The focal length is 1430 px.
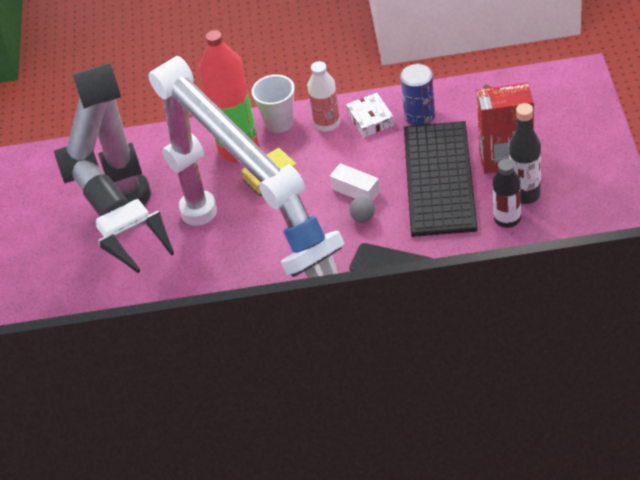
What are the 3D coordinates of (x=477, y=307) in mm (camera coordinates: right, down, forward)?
(269, 115, 2438)

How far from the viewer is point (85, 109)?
263.7 cm

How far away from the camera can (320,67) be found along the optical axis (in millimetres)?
2926

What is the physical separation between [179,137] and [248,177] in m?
0.252

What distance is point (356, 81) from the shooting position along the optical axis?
4258mm

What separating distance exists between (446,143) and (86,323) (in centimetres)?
92.9

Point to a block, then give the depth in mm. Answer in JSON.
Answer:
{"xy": [354, 183], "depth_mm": 2863}

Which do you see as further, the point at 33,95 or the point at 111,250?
the point at 33,95

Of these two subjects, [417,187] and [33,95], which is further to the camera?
[33,95]

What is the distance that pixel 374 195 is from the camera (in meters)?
2.878

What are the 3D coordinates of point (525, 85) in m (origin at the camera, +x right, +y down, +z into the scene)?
(0.401, -0.302, 2.792)

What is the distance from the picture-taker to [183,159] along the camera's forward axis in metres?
2.753

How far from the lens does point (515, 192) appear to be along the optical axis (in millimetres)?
2723

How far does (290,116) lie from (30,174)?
0.568 meters

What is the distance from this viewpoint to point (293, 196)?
2.522 metres

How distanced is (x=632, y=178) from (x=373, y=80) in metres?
1.527

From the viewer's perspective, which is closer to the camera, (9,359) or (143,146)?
(9,359)

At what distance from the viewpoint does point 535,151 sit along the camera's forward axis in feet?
8.943
